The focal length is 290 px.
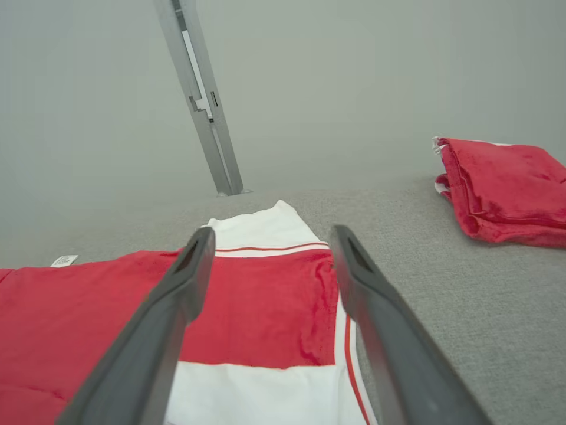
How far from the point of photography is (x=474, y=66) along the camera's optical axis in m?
0.65

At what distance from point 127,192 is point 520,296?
35.39 inches

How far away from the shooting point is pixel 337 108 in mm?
701

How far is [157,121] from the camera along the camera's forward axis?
724mm

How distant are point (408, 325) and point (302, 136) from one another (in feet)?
2.32

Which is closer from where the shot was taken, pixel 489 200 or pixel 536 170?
pixel 489 200

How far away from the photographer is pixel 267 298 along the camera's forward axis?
0.870 ft

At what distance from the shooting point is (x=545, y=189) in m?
0.29

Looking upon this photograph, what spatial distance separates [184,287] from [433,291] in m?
0.23

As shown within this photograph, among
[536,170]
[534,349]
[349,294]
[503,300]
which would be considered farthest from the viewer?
[536,170]

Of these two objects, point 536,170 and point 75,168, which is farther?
point 75,168

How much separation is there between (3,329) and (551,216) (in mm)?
563

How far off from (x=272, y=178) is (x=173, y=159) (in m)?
0.28

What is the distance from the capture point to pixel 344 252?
94mm

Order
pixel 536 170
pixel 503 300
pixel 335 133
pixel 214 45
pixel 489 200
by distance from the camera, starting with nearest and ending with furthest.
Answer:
pixel 503 300 → pixel 489 200 → pixel 536 170 → pixel 214 45 → pixel 335 133

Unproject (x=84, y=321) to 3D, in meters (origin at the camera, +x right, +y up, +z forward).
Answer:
(-0.202, -0.112, 0.276)

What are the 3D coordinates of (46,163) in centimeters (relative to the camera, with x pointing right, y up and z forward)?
(-70.0, 14.5, 79.1)

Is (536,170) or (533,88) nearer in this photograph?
(536,170)

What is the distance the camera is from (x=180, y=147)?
0.76 meters

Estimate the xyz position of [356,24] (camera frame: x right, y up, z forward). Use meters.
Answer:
(0.156, 0.397, 0.611)

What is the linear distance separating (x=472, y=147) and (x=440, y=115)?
0.43 metres

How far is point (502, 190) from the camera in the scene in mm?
295

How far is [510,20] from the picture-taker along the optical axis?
0.60 metres
